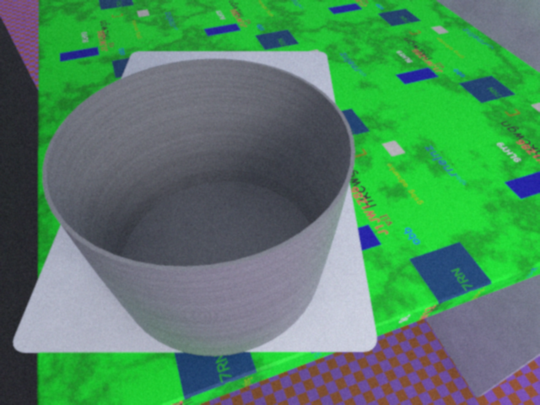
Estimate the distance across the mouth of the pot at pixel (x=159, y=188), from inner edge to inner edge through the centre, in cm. 19.2
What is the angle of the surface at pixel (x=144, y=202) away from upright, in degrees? 4
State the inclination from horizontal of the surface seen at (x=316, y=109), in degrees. 88
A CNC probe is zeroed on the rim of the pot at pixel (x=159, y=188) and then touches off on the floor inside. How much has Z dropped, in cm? 13.5
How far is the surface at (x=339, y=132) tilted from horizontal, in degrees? 89
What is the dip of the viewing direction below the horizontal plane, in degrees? 50
